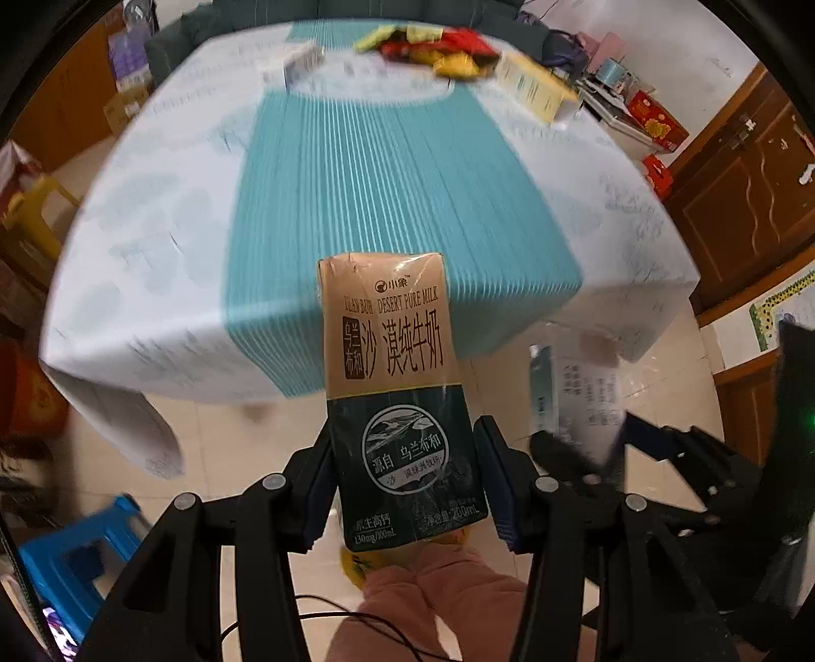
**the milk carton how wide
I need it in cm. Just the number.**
4.5

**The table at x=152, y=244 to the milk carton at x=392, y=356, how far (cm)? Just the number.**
17.6

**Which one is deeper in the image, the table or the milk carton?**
table

